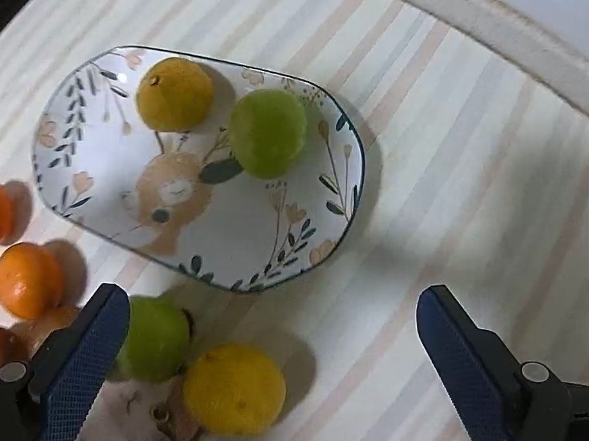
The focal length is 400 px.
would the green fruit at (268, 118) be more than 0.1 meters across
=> No.
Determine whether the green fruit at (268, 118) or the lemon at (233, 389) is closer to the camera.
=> The lemon is in front.
